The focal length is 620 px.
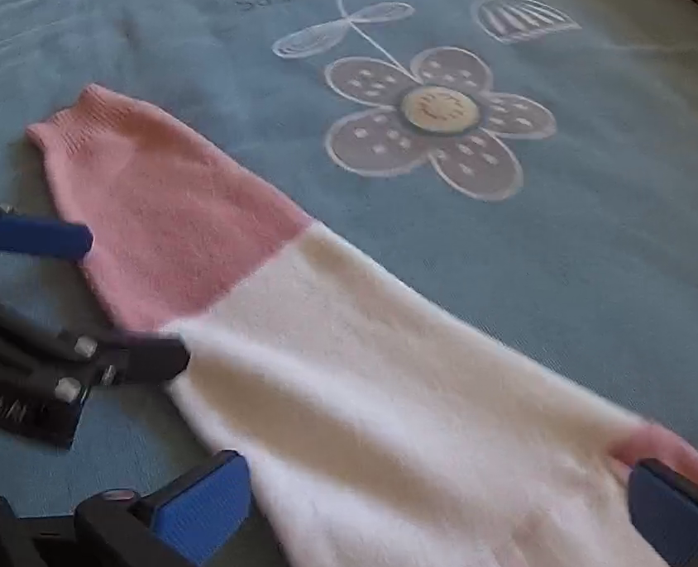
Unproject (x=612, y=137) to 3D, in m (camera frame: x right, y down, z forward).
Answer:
(0.185, -0.107, 0.405)

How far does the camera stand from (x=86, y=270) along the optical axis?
294 millimetres

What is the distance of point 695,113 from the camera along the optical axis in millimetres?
443

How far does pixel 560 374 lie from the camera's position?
274 mm

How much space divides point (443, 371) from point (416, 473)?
0.051m

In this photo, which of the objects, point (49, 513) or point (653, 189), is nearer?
point (49, 513)

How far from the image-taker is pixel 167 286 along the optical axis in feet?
0.957

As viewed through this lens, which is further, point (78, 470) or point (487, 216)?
point (487, 216)

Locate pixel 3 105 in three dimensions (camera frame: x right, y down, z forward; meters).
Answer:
(-0.273, -0.139, 0.412)

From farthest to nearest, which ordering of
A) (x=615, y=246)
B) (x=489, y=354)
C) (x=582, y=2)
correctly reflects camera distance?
(x=582, y=2) > (x=615, y=246) > (x=489, y=354)

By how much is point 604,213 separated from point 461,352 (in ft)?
0.490

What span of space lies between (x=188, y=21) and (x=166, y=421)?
37.0 centimetres

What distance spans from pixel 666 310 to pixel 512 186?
119 mm

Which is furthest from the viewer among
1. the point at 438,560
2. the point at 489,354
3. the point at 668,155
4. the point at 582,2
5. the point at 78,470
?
the point at 582,2

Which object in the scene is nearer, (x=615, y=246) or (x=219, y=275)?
(x=219, y=275)

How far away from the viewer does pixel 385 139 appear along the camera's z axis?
38.6 centimetres

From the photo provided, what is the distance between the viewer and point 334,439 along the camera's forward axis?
0.244m

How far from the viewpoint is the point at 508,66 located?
0.457 metres

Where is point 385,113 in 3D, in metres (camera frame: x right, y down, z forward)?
(0.023, -0.114, 0.404)

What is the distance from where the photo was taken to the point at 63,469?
236 mm

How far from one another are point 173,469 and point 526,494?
0.143 m

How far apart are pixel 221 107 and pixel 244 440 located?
245 millimetres

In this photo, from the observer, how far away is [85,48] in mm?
461
